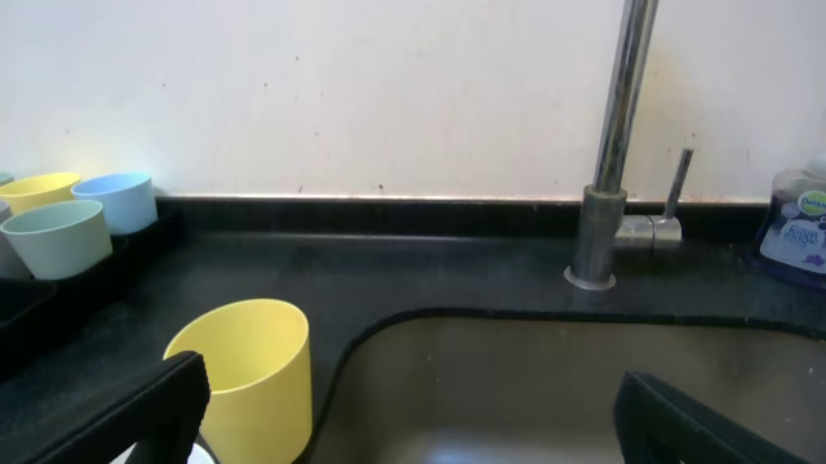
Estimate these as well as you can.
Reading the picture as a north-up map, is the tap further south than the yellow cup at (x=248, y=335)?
No
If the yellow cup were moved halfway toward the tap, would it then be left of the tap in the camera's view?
Yes
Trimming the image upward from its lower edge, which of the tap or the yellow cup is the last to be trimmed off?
The tap
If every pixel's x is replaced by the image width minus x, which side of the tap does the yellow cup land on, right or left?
Right
